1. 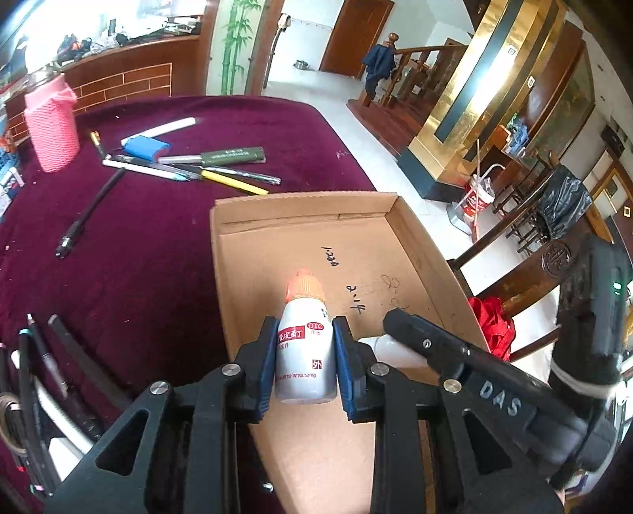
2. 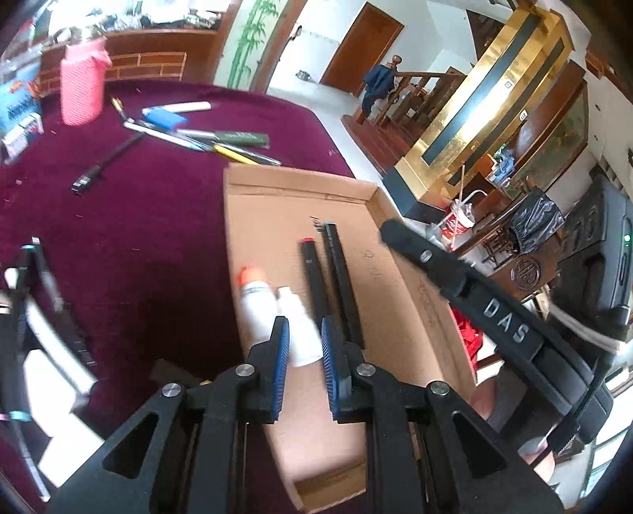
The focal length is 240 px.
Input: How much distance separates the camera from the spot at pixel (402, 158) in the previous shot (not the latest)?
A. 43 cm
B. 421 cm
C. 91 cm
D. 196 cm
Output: D.
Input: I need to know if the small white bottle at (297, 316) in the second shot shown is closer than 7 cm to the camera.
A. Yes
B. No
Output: B.
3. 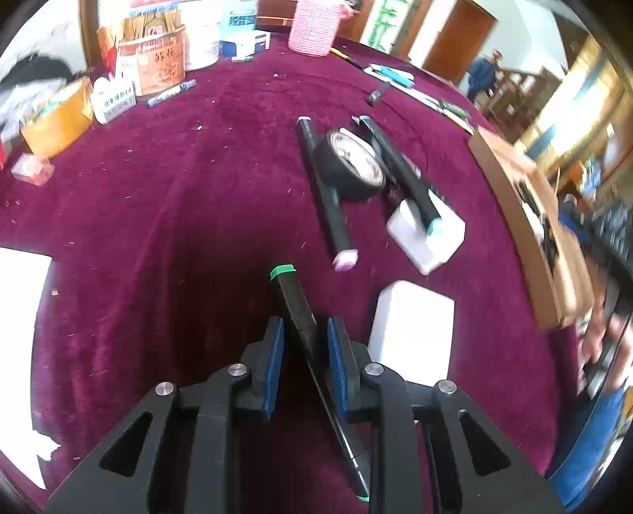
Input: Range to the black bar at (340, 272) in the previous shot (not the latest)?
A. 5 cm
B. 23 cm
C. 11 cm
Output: B.
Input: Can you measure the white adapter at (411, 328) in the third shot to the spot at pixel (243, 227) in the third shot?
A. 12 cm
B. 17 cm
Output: A.
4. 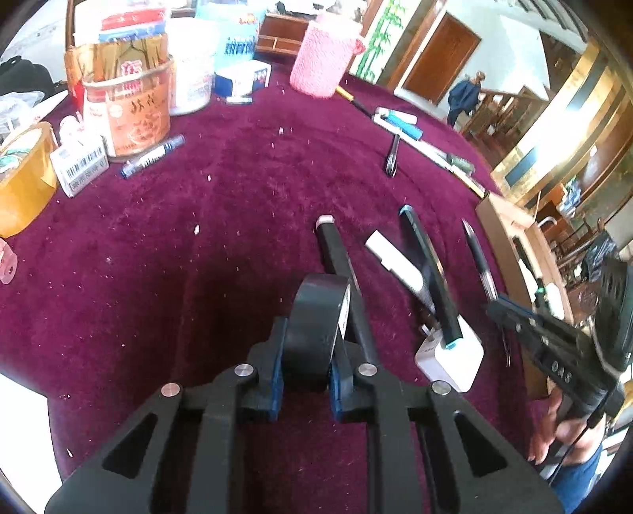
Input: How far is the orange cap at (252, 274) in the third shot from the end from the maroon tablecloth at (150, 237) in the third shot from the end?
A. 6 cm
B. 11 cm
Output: B.
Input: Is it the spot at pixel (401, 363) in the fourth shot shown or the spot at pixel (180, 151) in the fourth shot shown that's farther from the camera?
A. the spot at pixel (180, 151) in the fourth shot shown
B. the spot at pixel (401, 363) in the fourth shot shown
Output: A.
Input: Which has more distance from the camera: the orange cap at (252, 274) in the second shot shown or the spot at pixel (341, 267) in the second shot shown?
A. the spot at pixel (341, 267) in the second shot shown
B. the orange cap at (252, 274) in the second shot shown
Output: A.
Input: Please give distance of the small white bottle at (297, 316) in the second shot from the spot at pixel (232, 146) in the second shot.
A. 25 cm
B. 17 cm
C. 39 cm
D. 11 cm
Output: A.
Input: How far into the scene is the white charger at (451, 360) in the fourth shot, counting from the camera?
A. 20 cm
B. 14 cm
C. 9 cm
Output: B.
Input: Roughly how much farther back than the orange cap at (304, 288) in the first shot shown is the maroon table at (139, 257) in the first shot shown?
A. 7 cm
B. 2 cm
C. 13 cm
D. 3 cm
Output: A.
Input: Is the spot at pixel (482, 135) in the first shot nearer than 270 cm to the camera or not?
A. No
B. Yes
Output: B.
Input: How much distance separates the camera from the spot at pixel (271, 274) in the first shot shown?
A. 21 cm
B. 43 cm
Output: A.
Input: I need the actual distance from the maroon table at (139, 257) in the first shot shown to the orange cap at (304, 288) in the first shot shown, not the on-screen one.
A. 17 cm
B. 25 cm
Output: A.
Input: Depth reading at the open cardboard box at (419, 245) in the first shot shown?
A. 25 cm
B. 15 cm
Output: A.
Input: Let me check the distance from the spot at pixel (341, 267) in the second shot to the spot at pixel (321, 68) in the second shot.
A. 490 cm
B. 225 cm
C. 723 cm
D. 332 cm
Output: A.
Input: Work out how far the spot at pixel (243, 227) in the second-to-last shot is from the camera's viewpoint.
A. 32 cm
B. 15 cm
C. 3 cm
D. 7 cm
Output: B.
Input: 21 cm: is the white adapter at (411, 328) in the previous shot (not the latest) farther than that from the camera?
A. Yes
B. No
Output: B.
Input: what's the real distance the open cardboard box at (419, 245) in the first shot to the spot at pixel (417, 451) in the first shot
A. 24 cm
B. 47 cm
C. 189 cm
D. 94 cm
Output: A.
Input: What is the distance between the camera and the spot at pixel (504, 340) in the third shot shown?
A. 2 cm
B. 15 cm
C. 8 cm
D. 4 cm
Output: B.
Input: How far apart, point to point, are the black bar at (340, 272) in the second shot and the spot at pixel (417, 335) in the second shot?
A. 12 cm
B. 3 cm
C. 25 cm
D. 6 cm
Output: A.
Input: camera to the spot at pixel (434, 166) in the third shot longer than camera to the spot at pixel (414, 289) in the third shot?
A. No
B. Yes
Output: B.
